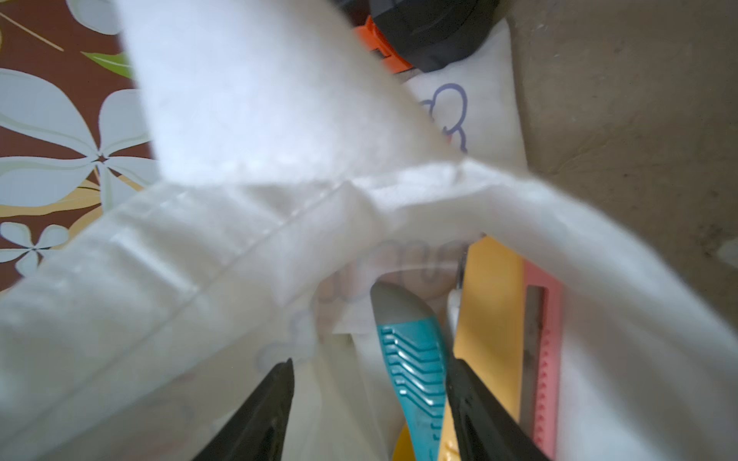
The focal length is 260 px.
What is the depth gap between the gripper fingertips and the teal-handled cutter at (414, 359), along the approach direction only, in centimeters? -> 2.7 centimetres
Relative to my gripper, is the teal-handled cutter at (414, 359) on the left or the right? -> right
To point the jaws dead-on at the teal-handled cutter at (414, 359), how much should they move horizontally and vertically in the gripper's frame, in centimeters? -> 2.3 centimetres right and 2.5 centimetres down
